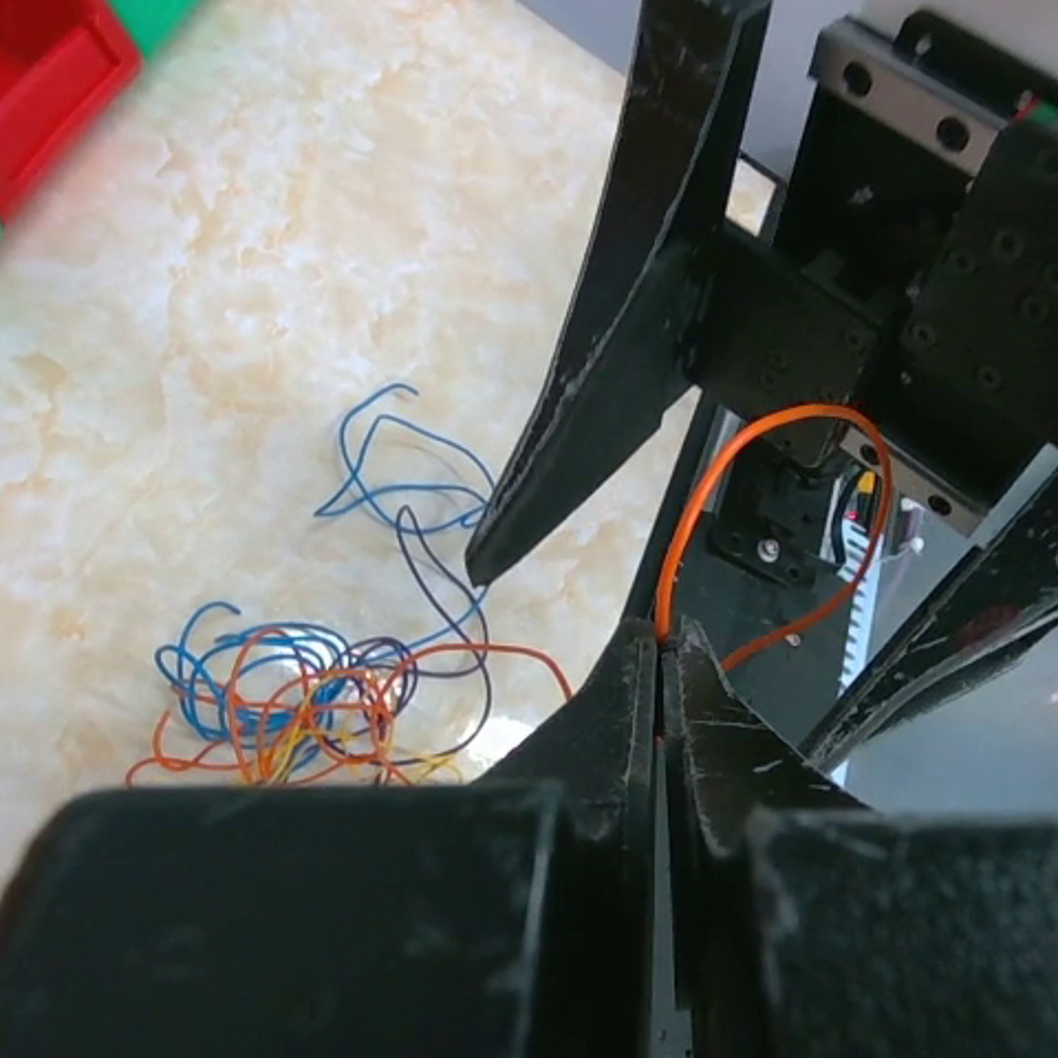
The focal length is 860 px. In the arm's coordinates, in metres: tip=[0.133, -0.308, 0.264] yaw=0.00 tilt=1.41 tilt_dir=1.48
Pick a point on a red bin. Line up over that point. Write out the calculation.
Red bin: pixel (31, 67)
Going straight down, the gripper lands at: (388, 853)
Offset right in the image: about -0.208 m
Offset up in the image: about 0.295 m
Image right, in the arm's axes = (cos(yaw), sin(yaw)) = (cos(0.00), sin(0.00)) = (1.000, 0.000)
Image up, in the arm's axes = (-sin(yaw), cos(yaw)) = (0.000, 1.000)
Move = offset right * image right + offset up * image up = -0.208 * (1.000, 0.000) + 0.295 * (0.000, 1.000) = (-0.208, 0.295) m
Goal = tip + move = (0.133, -0.308) + (-0.208, 0.295) = (-0.075, -0.013) m
Distance to move = sqrt((-0.208)^2 + 0.295^2) = 0.361 m
Lined up before moving (within 0.02 m)? 0.361 >= 0.02, so no
